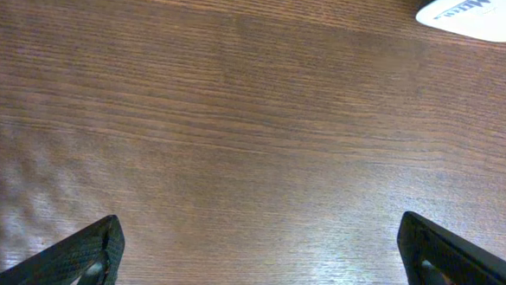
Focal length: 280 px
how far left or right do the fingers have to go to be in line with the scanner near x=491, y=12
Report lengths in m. right 0.151 metres
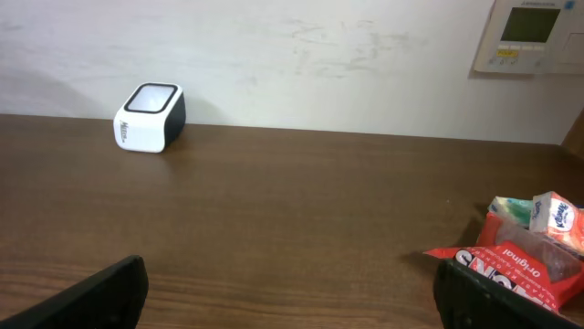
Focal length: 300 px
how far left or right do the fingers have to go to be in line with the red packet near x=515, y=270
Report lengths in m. right 0.199 metres
